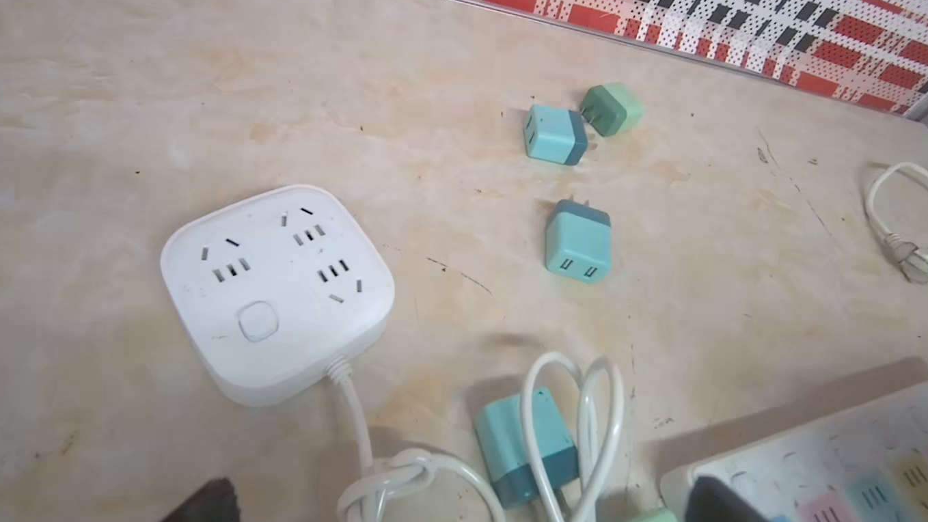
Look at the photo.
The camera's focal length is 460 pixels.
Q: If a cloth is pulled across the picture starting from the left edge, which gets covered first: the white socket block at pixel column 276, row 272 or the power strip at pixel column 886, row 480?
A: the white socket block
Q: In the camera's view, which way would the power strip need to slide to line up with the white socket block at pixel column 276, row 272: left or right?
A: left
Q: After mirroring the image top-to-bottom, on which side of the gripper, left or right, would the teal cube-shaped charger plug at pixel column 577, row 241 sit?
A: right
